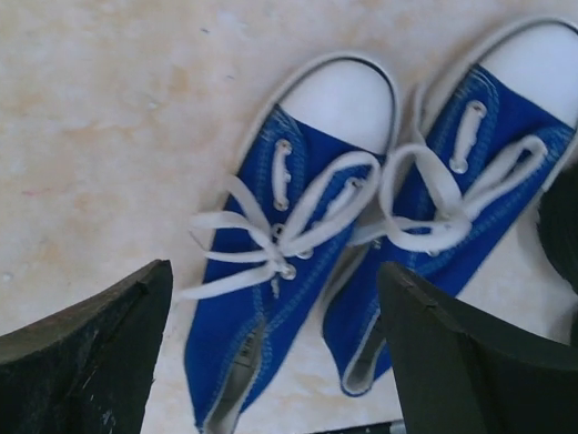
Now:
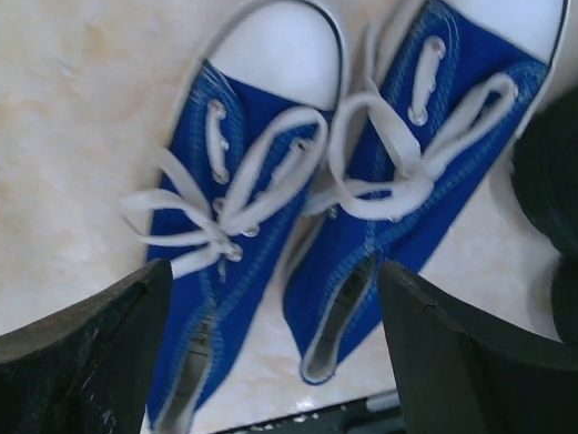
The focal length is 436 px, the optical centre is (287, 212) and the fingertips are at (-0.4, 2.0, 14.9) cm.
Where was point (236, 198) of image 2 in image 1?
[295, 224]
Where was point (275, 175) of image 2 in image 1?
[330, 208]
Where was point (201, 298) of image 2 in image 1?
[252, 311]
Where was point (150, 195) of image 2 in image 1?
[218, 216]
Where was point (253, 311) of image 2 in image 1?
[298, 328]
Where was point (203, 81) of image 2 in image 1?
[273, 122]
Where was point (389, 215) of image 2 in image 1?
[429, 250]
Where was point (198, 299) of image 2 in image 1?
[249, 312]
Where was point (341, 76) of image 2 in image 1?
[393, 127]
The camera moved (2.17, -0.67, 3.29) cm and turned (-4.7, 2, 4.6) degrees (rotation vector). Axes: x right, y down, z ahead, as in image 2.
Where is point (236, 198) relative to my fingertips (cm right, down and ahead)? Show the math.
Same point in image 1: (295, 224)
Lens distortion: small
Corrected for the turn = (295, 224) rotated by (4.7, -2, -4.6) degrees = (279, 188)
Shift in x = 279 − 236 = 43 px
Pixels from centre = 279 − 287 = -8 px
Depth = (focal length × move right − pixels from centre × move ahead) ÷ shift = (436 × 2.17 − (-8) × 3.29) ÷ 43 = (946.12 − (-26.32)) ÷ 43 = 972.44 ÷ 43 = 22.6 cm
Right of the camera = (x − centre x) × depth ÷ focal length = (236 − 287) × 22.6 ÷ 436 = -2.6 cm
Down from the camera = (y − centre y) × depth ÷ focal length = (198 − 212) × 22.6 ÷ 436 = -0.7 cm
From the fingertips = (right, down, depth) − fingertips = (-2.6, -0.7, 22.6) − (-0.4, 2.0, 14.9) = (-2.2, -2.7, 7.7) cm
Between the fingers? no
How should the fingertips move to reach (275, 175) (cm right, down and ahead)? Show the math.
Same point in image 1: (330, 208)
Lens distortion: small
Corrected for the turn = (330, 208) rotated by (4.7, -2, -4.6) degrees = (313, 169)
Shift in x = 313 − 275 = 38 px
Pixels from centre = 313 − 287 = 26 px
Depth = (focal length × move right − pixels from centre × move ahead) ÷ shift = (436 × 2.17 − 26 × 3.29) ÷ 38 = (946.12 − 85.54) ÷ 38 = 860.58 ÷ 38 = 22.6 cm
Right of the camera = (x − centre x) × depth ÷ focal length = (275 − 287) × 22.6 ÷ 436 = -0.6 cm
Down from the camera = (y − centre y) × depth ÷ focal length = (175 − 212) × 22.6 ÷ 436 = -1.9 cm
From the fingertips = (right, down, depth) − fingertips = (-0.6, -1.9, 22.6) − (-0.4, 2.0, 14.9) = (-0.2, -3.9, 7.7) cm
Between the fingers? no
